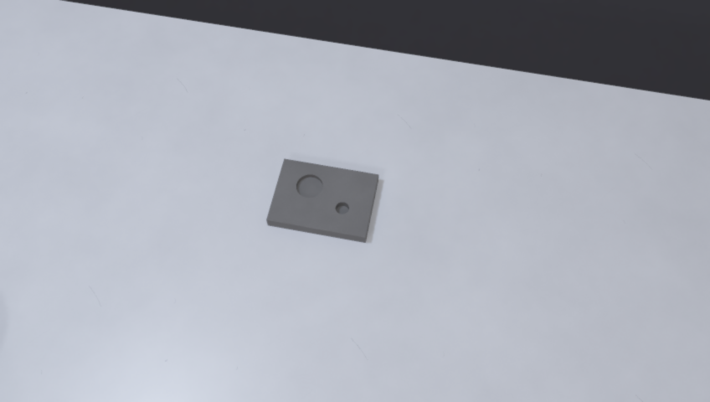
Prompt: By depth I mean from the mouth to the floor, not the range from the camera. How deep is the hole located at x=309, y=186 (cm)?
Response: 0.4 centimeters

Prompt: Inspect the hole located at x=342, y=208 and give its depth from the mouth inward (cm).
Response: 0.6 centimeters

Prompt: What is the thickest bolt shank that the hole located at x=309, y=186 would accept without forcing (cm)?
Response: 1.9 centimeters

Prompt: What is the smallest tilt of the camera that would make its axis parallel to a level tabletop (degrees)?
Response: 62°

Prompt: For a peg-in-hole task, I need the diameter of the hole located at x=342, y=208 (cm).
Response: 1.0 centimeters

